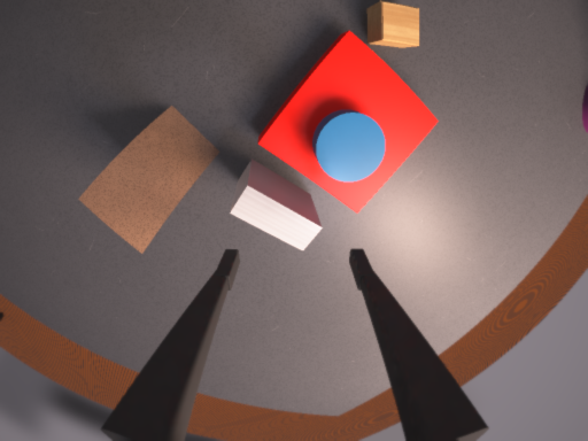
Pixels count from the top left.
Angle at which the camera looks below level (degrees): 59 degrees
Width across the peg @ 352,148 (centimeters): 5.1 cm
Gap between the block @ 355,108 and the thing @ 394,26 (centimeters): 0.8 cm
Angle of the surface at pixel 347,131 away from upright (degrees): 90 degrees
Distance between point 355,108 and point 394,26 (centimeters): 6.8 cm
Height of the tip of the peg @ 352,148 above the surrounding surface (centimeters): 1.6 cm
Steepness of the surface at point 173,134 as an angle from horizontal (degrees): 54 degrees
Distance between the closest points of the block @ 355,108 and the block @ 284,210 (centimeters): 1.6 cm
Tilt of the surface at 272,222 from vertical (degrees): 90 degrees
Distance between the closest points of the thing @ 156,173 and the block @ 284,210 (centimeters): 2.6 cm
